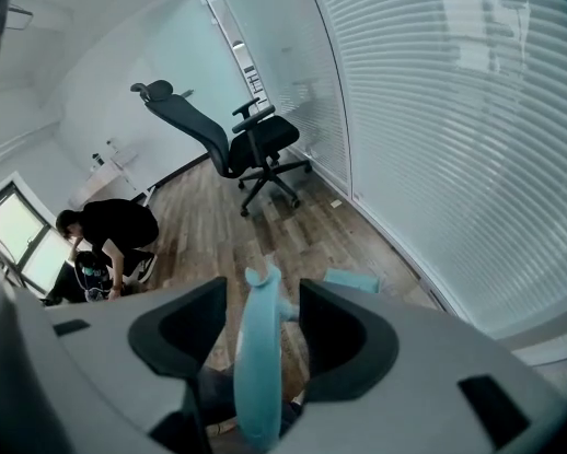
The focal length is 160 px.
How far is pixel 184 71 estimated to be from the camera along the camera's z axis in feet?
4.381

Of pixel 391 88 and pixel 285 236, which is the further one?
pixel 285 236

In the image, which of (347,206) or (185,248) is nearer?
(347,206)

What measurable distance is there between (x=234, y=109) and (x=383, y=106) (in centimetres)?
227.0

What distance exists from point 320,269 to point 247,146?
2.737ft

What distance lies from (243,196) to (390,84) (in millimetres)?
1278

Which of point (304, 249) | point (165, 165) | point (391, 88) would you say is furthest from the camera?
point (165, 165)

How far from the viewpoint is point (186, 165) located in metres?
2.298

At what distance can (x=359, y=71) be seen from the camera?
0.394 metres

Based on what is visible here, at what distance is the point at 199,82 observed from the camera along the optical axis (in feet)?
4.972

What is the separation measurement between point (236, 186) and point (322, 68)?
1.245 metres

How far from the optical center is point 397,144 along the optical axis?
0.469 m

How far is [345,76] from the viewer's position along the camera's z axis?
0.456m

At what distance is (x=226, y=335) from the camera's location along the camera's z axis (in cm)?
74.4

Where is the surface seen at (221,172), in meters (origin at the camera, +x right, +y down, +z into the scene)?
(-0.380, -0.333, 0.925)

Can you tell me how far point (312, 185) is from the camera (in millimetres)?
1207

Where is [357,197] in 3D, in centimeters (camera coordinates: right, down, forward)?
(42.5, -16.0, 90.1)
